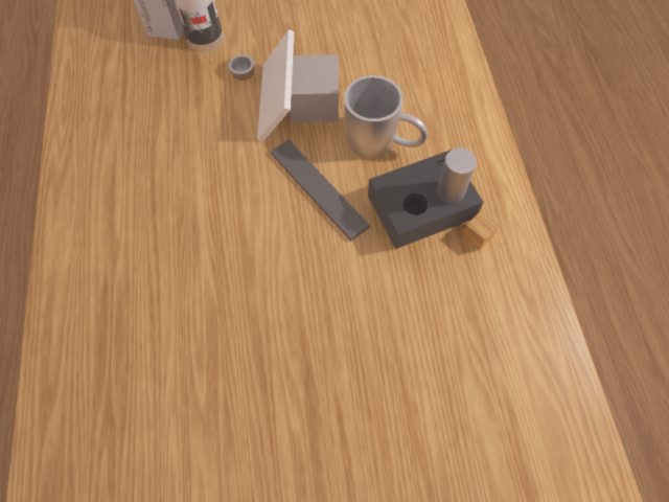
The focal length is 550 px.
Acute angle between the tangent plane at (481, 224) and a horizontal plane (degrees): 0°
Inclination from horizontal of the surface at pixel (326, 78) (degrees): 0°
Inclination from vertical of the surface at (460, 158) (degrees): 90°
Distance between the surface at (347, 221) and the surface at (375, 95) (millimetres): 179 mm
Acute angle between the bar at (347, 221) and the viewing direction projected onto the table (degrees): 37°
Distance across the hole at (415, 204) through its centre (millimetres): 32 mm
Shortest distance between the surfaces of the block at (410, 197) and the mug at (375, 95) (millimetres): 24 mm
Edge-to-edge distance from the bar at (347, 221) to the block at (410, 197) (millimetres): 17 mm
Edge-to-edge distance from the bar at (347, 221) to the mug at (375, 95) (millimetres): 58 mm
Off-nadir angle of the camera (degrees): 26°
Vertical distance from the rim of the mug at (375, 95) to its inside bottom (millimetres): 83 mm
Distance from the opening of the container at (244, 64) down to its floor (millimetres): 12 mm
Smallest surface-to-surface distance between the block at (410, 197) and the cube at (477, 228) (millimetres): 5 mm
